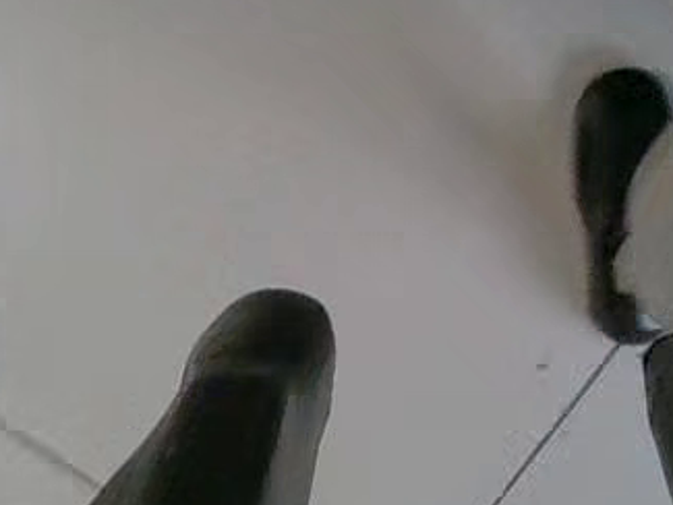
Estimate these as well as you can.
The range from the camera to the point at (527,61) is 593 mm.
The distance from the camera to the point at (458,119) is 609 mm.
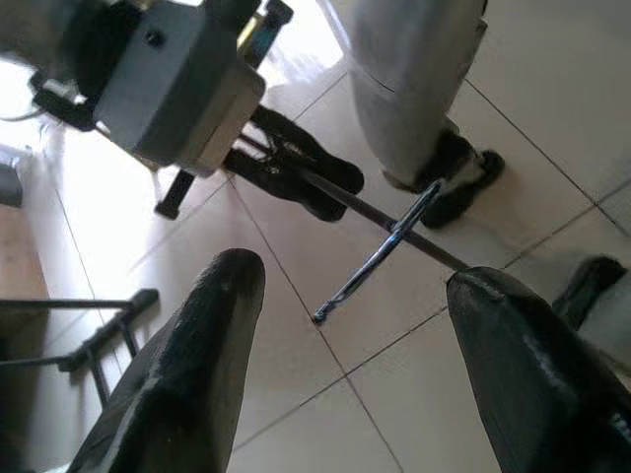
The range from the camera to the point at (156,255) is 1094 mm.
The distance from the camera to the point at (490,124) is 767 mm.
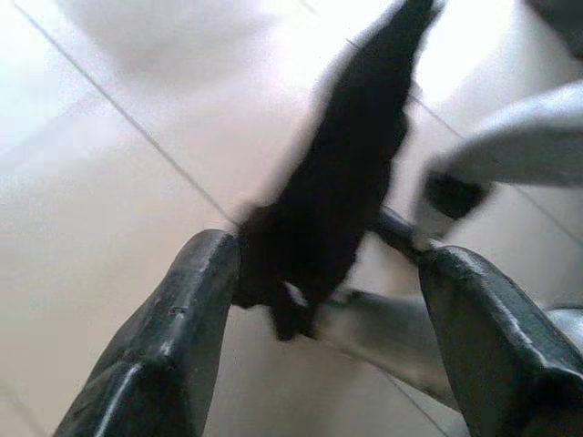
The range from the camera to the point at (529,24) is 942 mm.
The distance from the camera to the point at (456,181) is 453 mm.
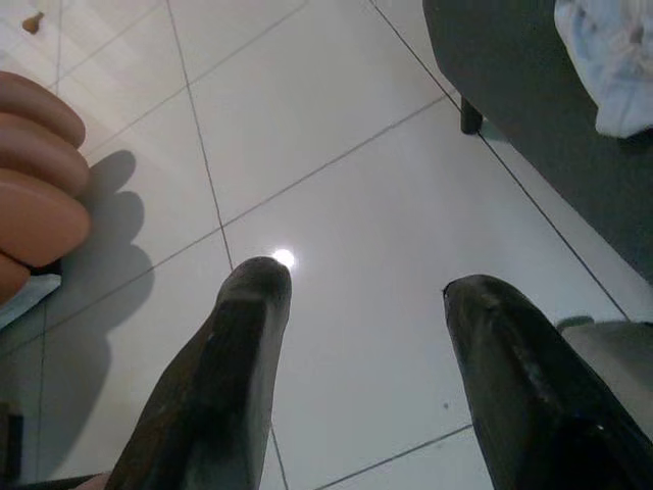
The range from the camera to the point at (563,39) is 360 mm.
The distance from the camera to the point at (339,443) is 666 mm.
